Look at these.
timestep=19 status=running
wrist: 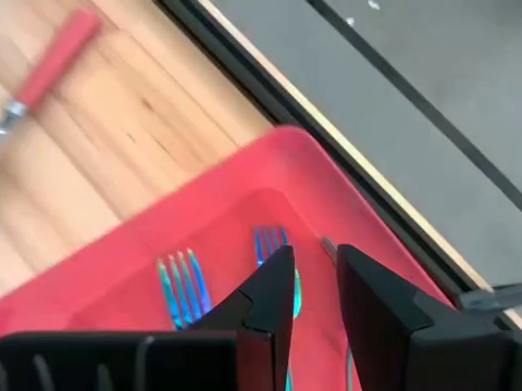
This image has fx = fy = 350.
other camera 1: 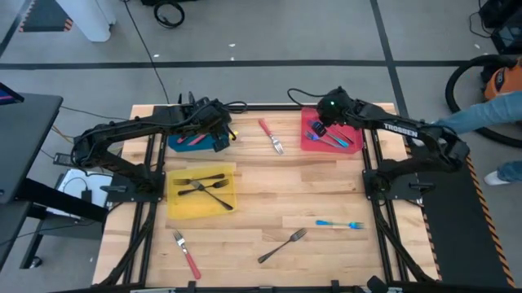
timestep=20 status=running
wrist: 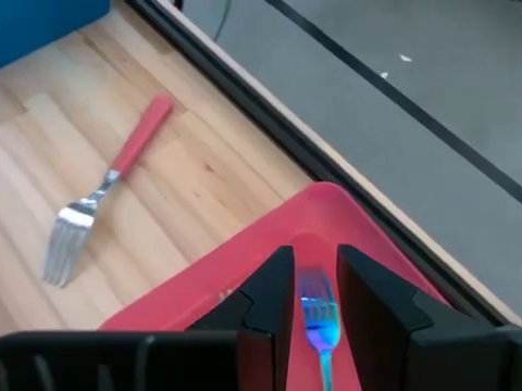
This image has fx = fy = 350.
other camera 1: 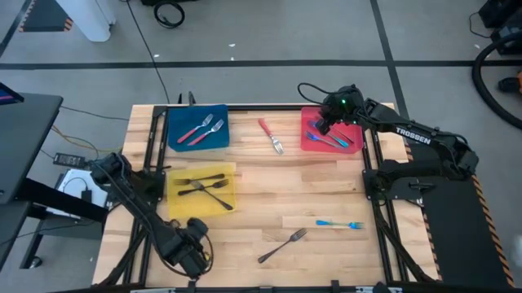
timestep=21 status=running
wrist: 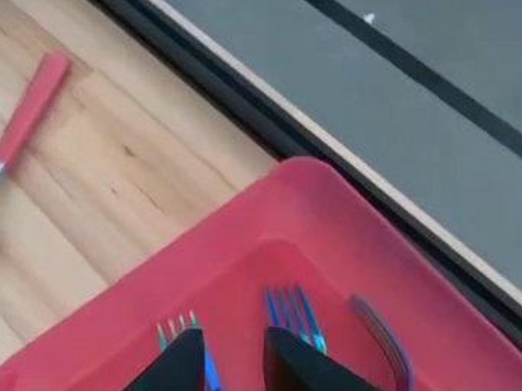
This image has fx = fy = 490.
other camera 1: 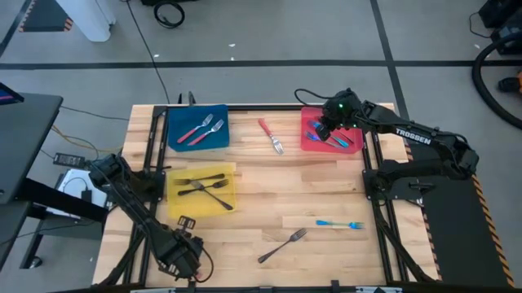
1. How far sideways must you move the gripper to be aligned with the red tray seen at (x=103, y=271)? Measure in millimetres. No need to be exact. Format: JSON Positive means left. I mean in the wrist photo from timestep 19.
{"left_mm": 123}
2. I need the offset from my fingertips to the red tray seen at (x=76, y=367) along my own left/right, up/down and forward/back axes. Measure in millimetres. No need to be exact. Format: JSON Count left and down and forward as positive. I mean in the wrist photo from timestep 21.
{"left_mm": 73, "down_mm": 89, "forward_mm": 129}
